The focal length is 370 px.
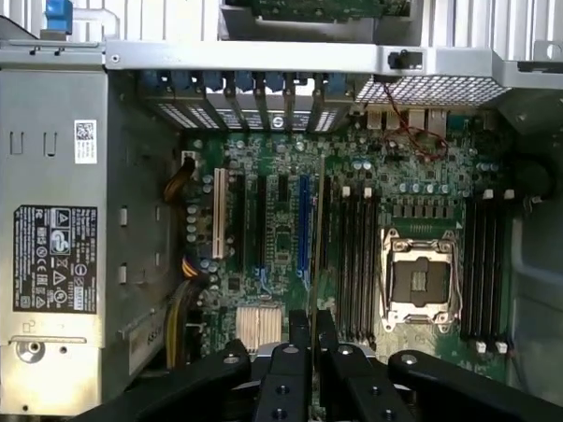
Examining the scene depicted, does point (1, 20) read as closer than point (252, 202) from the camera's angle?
Yes

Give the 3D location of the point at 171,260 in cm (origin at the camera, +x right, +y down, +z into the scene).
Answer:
(-10.3, 4.6, 34.3)

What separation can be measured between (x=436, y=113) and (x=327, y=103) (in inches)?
5.15

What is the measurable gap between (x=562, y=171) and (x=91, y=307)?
1.201ft

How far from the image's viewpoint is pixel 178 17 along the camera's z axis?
37.9 cm

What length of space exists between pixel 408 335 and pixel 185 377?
1.050ft

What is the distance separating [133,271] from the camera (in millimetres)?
258

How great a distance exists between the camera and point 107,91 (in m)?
0.216

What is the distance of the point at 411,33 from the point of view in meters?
0.374

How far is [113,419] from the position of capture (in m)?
0.073

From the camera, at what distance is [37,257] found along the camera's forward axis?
0.706ft

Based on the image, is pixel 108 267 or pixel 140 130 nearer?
pixel 108 267

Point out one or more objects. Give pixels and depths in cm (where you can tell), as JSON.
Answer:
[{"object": "ram", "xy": [318, 232]}, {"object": "socket", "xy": [421, 281], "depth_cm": 36.0}]

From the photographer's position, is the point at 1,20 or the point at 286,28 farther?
the point at 286,28

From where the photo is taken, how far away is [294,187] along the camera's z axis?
0.362 meters

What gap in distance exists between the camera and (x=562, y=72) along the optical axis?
229 mm

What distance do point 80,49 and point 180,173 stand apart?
10.9 cm

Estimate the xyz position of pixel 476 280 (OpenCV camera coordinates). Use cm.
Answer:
(19.1, 6.8, 35.8)
